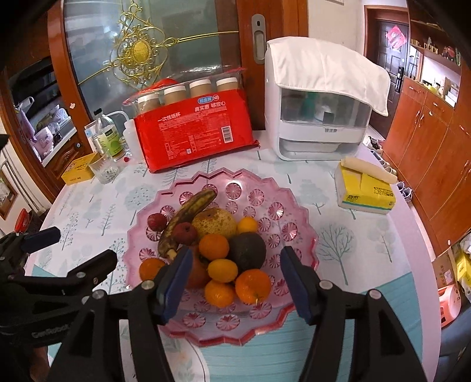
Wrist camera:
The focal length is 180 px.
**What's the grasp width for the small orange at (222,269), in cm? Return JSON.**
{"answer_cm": 3.7}

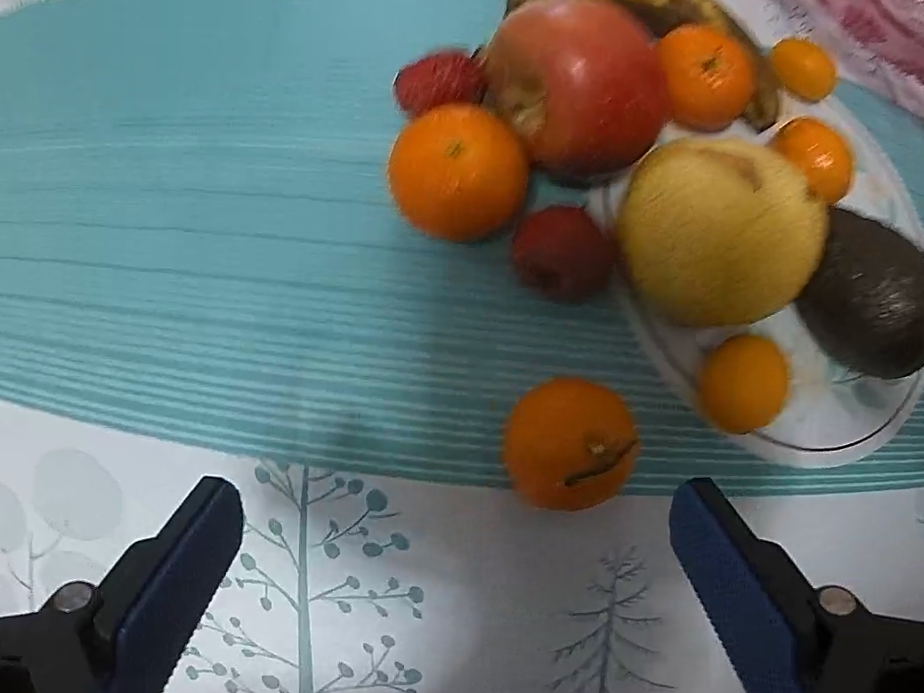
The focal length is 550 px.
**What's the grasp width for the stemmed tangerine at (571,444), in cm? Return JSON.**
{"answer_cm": 3.8}

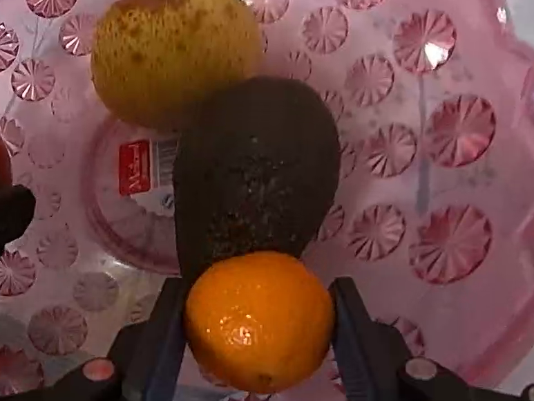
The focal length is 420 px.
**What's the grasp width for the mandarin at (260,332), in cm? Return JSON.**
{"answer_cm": 3.8}

